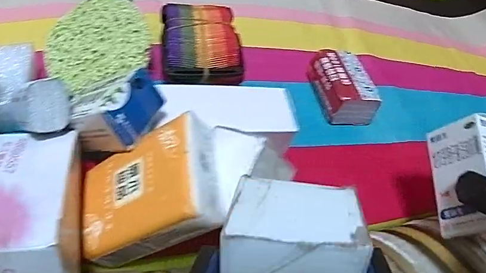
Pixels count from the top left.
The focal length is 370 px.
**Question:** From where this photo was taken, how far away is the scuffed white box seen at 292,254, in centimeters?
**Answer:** 10.3 centimeters

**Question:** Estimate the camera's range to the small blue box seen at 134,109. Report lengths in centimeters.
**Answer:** 16.2 centimeters

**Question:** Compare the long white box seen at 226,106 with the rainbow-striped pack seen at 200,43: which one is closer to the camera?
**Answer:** the long white box

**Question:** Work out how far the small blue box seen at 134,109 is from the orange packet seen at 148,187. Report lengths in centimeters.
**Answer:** 3.9 centimeters

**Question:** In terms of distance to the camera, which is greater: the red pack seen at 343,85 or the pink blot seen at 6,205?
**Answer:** the red pack

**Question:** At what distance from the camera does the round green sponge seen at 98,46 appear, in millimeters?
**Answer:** 217 millimeters

